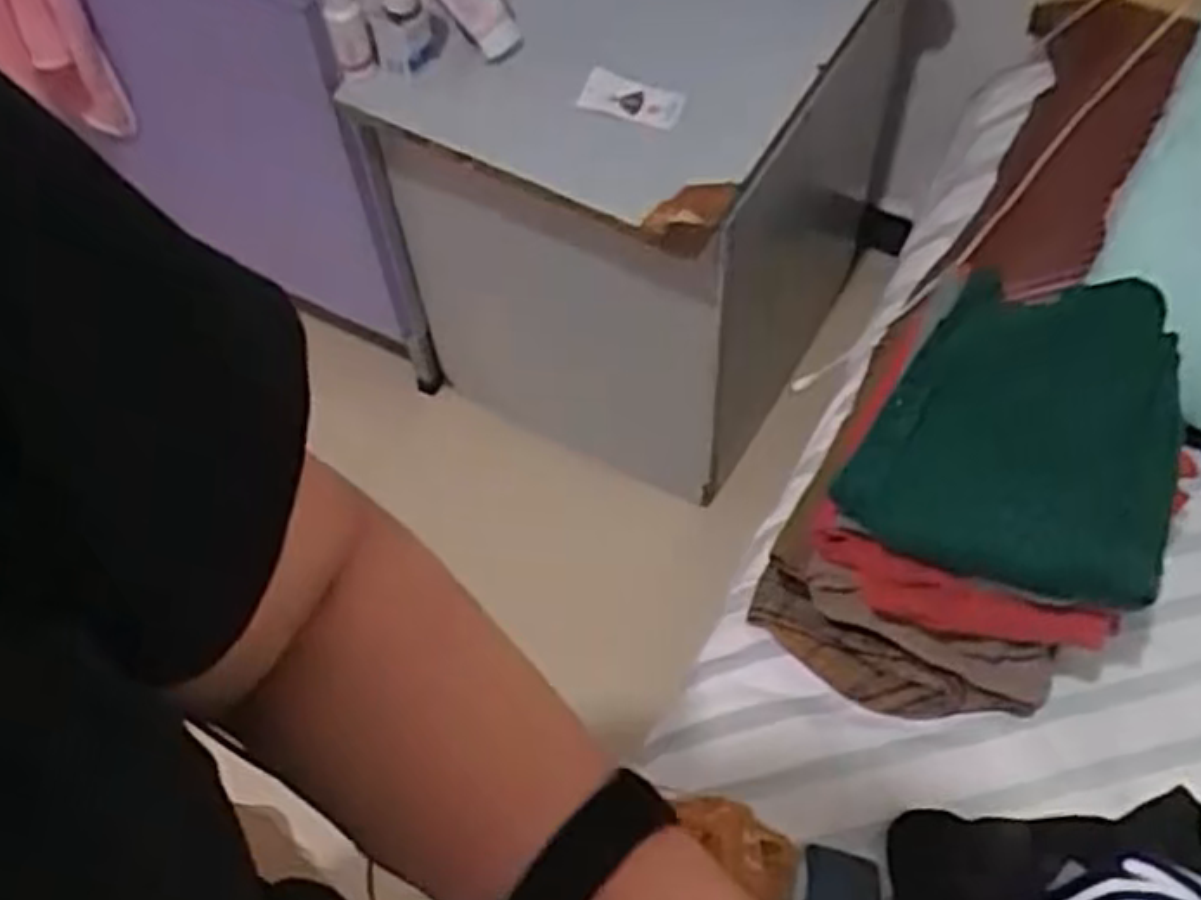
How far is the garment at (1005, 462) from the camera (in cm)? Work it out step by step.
Edge pixels: (830, 486), (1176, 484)
True size ≈ 23.2 cm
Size in the image = sqrt((1176 - 830)^2 + (486 - 484)^2) = 346 px
Focal length ≈ 1160 px
Distance = focal length * true size / size in the image = 1160 * 23.2 / 346 = 77.8 cm
